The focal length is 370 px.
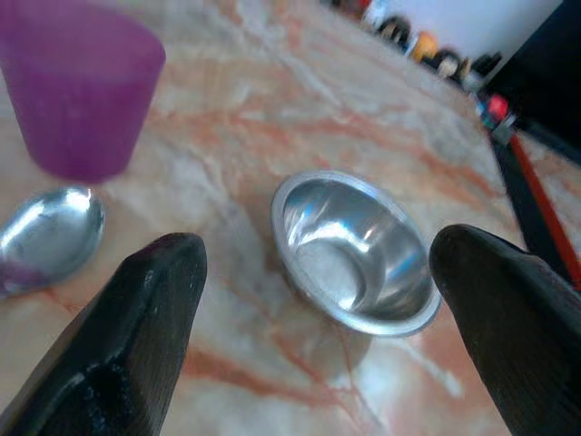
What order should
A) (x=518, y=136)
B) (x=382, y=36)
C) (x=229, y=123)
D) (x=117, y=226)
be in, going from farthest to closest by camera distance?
(x=382, y=36)
(x=518, y=136)
(x=229, y=123)
(x=117, y=226)

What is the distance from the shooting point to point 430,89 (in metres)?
0.661

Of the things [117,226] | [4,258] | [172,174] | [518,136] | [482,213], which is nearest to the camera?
[4,258]

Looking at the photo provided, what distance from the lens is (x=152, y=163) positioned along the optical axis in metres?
0.253

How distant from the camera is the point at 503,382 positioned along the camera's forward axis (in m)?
0.074

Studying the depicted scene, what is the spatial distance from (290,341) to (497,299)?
15.3 centimetres

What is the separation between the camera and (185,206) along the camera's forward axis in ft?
0.793

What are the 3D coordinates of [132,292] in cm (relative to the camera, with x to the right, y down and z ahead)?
(-2.8, 1.4, 6.5)

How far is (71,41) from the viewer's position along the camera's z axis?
0.173 m

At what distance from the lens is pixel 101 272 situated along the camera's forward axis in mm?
190

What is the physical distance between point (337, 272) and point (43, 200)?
0.583 feet

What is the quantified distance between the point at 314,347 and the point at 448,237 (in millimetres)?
141

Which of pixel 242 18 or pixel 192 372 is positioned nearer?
pixel 192 372

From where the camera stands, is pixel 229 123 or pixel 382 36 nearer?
pixel 229 123

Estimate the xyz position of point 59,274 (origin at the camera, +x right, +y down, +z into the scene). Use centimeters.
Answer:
(-11.3, 2.9, 17.7)

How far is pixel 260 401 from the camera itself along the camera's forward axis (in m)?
0.182

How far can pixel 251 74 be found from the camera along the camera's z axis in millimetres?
403

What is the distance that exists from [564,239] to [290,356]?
1.557ft

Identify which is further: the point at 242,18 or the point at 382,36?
the point at 382,36

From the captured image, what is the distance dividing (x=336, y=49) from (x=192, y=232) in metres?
0.458

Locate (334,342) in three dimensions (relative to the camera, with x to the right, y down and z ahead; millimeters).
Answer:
(26, 77, 222)

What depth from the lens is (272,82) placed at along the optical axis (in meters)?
0.411

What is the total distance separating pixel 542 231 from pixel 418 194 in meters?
0.256
